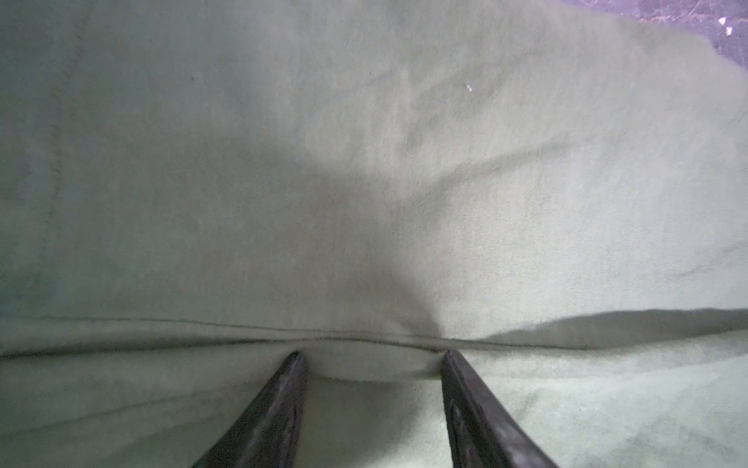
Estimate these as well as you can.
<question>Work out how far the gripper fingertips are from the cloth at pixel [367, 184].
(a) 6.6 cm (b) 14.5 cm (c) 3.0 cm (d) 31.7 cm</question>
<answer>(a)</answer>
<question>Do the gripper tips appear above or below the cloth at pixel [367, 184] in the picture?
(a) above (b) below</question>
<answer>(b)</answer>
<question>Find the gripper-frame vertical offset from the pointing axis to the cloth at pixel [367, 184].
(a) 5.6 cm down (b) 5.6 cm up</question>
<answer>(b)</answer>
